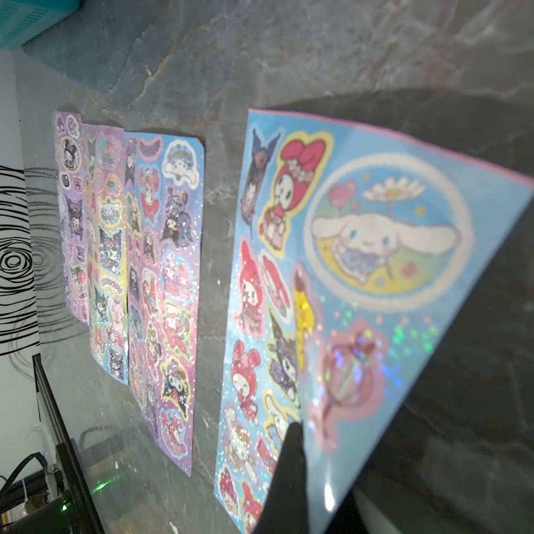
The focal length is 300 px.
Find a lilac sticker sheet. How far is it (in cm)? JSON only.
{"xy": [163, 167], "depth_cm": 14.7}
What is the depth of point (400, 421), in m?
0.079
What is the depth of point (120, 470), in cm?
26.5
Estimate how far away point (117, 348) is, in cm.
22.6
